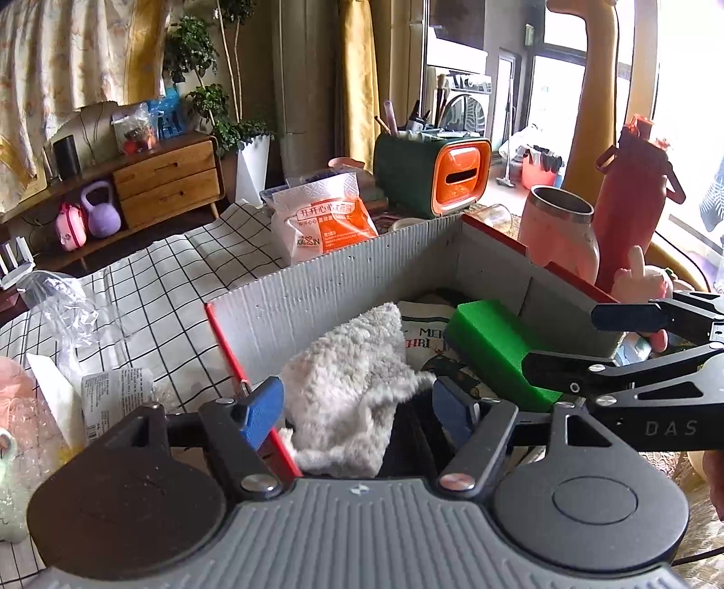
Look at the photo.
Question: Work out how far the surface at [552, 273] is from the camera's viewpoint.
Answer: 26 centimetres.

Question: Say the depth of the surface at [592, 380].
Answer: 11 centimetres.

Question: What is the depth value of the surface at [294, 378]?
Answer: 20 centimetres.

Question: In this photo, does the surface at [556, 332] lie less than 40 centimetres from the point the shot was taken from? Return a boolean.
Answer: True

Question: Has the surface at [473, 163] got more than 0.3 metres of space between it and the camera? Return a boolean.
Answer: True

